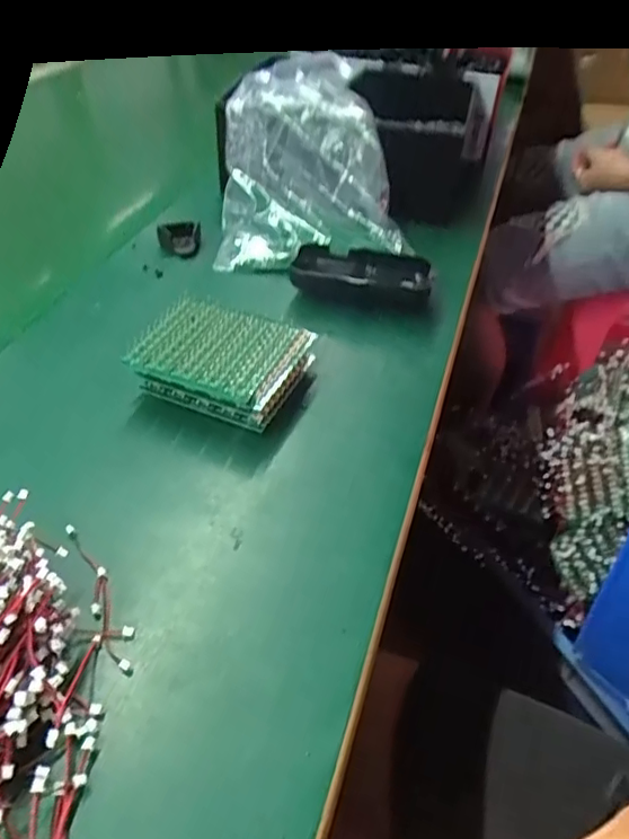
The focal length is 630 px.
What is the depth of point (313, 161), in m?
0.500
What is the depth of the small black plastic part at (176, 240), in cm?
55.8
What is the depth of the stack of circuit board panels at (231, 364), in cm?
41.1
